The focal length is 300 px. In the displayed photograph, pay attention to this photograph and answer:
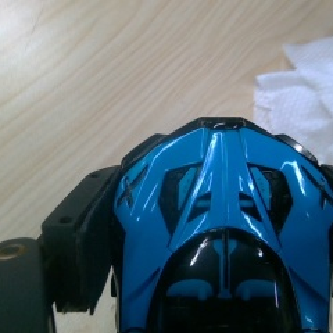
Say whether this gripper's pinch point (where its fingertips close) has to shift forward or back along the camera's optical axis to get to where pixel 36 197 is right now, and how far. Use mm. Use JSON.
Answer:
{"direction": "forward", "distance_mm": 63}

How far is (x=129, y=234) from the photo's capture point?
0.246 ft

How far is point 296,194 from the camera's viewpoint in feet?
0.244

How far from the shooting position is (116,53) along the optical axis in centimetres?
21.6

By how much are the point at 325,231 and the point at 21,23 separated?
246 millimetres

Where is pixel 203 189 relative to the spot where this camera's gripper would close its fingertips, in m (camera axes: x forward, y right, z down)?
(-0.038, -0.011, -0.001)

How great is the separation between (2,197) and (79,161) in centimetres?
4.6

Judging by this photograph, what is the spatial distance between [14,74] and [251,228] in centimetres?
20.0

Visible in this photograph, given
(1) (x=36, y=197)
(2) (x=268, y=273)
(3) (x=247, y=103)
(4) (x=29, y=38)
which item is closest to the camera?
(2) (x=268, y=273)

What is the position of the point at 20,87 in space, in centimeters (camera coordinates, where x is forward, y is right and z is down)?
(20.4, -9.5, -5.2)

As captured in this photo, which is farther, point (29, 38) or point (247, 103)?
point (29, 38)

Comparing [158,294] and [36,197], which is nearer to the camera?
[158,294]

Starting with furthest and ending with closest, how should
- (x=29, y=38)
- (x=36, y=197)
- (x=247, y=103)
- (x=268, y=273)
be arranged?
(x=29, y=38)
(x=247, y=103)
(x=36, y=197)
(x=268, y=273)

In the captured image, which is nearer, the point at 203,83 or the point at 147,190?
the point at 147,190

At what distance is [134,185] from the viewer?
79mm

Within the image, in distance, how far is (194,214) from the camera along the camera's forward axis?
0.072 metres

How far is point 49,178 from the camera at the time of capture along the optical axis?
0.587 ft

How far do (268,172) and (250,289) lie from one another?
2.9cm

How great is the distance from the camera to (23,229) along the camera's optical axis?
167mm

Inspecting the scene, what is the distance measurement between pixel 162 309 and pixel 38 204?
0.126m

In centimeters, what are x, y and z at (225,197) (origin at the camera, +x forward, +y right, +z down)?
(7.2, 1.4, 0.8)

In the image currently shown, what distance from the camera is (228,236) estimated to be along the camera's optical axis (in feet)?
0.225

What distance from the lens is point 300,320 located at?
0.067 meters

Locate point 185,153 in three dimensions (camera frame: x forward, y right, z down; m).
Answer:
(0.079, 0.005, -0.003)

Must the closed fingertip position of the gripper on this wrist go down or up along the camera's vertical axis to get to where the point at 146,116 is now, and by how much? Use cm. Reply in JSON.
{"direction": "up", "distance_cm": 3.9}

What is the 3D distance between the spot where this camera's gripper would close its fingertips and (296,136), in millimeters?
95

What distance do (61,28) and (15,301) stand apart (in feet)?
0.720
